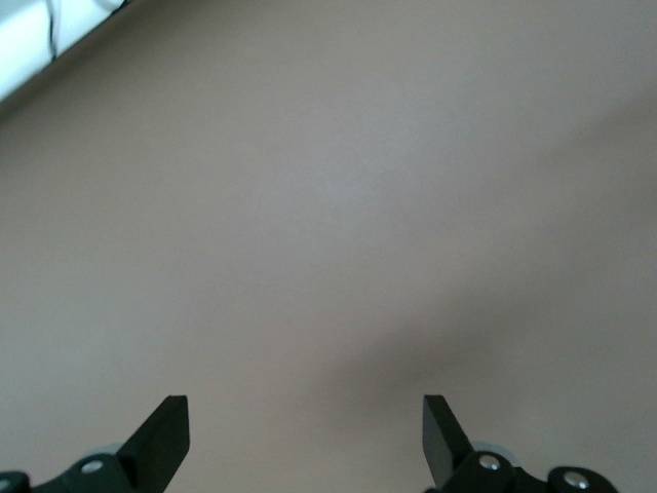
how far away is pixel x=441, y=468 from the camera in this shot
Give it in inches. 5.0 inches
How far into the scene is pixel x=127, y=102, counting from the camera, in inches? 20.4 inches
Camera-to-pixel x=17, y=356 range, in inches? 21.5 inches
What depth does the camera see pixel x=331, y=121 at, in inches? 18.8 inches
